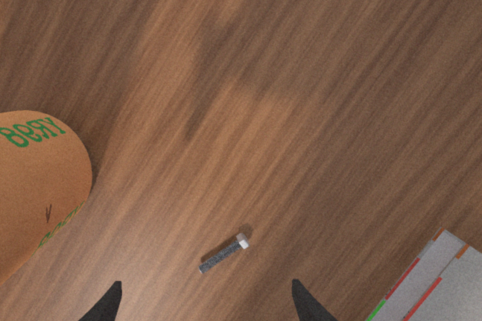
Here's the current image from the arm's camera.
Input: Where does the spot at (x=414, y=103) lie vertically with respect to the gripper's line of approach, according to the wrist camera?
Output: Up by 0.067 m
Input: Would the gripper still be short of the bolt at (x=225, y=252) after advancing 0.02 m in the direction it points?
Output: Yes
Input: gap between jaw tips and the spot at (x=129, y=233)?
Output: Approx. 0.074 m
Input: How far into the scene is the spot at (x=414, y=103), counting from the camera?
Output: Approx. 0.174 m
